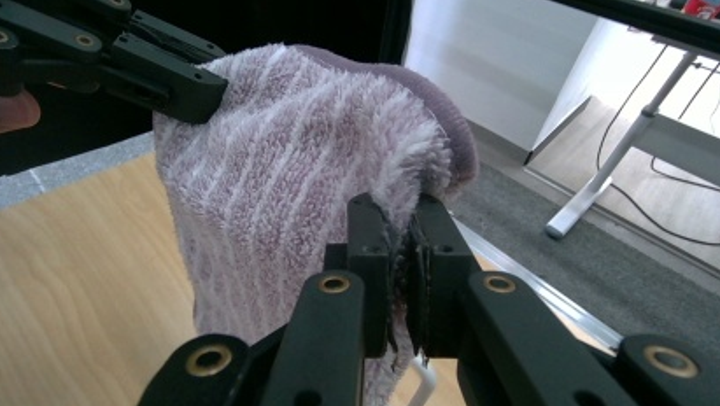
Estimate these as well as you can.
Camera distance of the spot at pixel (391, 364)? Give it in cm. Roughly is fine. roughly 9 cm
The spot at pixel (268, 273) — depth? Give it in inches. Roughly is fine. roughly 5 in
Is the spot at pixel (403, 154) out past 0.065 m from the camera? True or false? true
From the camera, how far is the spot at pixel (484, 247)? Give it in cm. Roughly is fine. roughly 130 cm
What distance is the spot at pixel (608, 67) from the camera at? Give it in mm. roughly 1883 mm
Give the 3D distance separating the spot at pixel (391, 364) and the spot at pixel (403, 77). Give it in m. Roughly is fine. roughly 0.08 m
